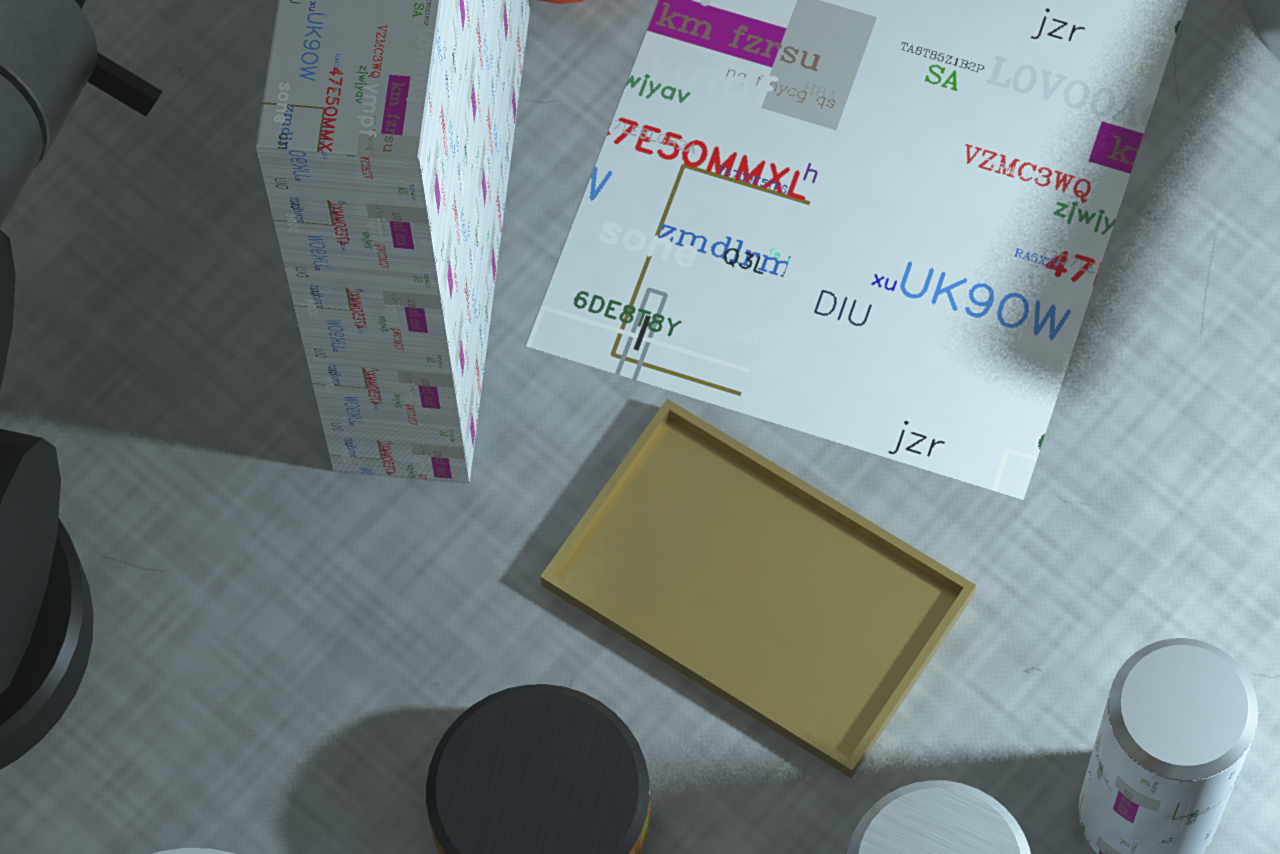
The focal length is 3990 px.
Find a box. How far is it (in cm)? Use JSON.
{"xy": [393, 213], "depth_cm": 136.5}
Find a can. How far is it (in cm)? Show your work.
Pixel: (1167, 750)
Edges: (1098, 732), (1238, 773)
Size in the image = sqrt((1238 - 1098)**2 + (773 - 732)**2) = 146 px
Physical size ~ 5.2 cm
Depth = focal length * physical size / size in the image = 3990 * 5.2 / 146 = 142.1 cm
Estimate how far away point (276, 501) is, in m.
1.59
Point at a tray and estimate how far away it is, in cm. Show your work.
Pixel: (758, 587)
Edges: (603, 488), (914, 682)
Size in the image = sqrt((914 - 603)**2 + (682 - 488)**2) = 367 px
Physical size ~ 14.6 cm
Depth = focal length * physical size / size in the image = 3990 * 14.6 / 367 = 158.7 cm
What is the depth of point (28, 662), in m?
1.53
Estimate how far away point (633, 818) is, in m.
1.50
